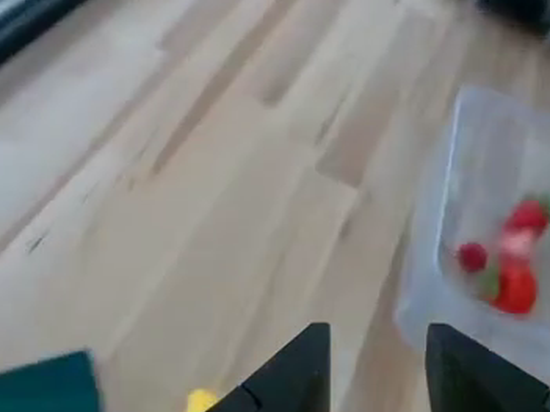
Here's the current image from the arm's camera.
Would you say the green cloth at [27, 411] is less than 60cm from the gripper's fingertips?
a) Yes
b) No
a)
